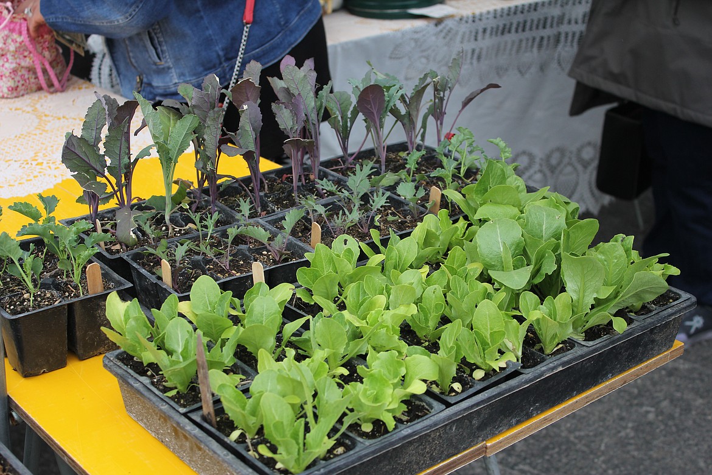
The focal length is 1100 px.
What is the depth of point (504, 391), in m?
1.187
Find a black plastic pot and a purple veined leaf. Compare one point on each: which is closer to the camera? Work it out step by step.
Black plastic pot: at (92, 319), depth ≈ 129.5 cm
Purple veined leaf: at (300, 89), depth ≈ 154.4 cm
Depths: 129.5 < 154.4
Closer: black plastic pot
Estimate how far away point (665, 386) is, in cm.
233.0
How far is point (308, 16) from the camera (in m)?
1.973
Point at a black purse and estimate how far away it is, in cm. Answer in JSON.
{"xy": [623, 153], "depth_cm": 263.0}
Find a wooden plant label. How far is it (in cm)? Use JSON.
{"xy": [205, 383], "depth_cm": 111.0}
